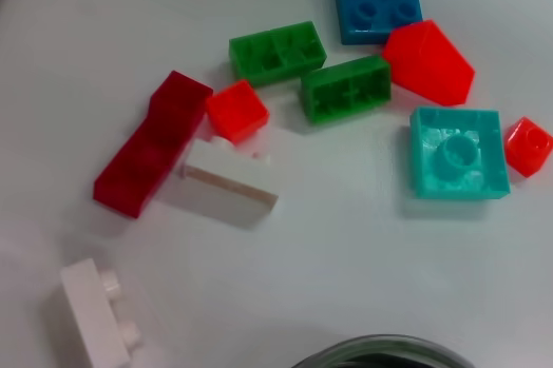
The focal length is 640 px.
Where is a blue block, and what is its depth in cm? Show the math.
Position in the image: (377, 2)
Edge pixels: (335, 4), (419, 4)
Size in pixels = 419 − 335 = 84 px
Real size ≈ 3.3 cm
Distance from the camera = focal length × real size / size in pixels = 640 × 3.3 / 84 = 25.1 cm
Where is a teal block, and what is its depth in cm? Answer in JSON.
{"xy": [456, 152], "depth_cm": 23.0}
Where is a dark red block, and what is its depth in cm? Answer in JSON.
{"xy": [151, 142], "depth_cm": 20.6}
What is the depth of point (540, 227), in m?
0.234
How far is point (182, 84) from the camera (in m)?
0.215
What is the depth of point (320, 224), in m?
0.217
